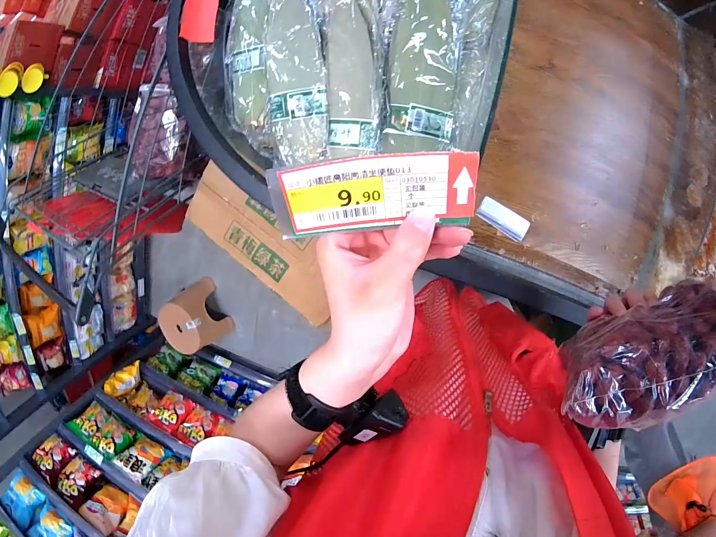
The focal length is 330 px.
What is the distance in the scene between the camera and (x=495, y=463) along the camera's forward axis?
0.231m

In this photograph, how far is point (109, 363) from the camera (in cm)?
144.1

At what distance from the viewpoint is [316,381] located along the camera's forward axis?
0.740 ft

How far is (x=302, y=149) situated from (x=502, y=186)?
0.349m

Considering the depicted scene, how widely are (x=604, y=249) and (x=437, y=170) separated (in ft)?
1.906

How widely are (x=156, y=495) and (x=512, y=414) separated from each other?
0.322 metres

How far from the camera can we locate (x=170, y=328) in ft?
4.491

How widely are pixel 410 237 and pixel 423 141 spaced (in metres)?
0.404

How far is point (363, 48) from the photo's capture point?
0.454 metres

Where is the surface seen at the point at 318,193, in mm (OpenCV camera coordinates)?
(-19, -36, 158)

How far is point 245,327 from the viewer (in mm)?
1601

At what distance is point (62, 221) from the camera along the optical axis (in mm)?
493

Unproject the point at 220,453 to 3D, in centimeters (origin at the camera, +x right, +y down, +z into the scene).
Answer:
(-11.5, 15.5, 23.3)

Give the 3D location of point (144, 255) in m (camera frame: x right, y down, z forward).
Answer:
(-1.129, -0.087, 1.507)

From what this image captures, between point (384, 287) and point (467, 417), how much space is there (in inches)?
7.61

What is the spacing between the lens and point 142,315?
157.7cm

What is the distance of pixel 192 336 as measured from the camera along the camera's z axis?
134.3cm
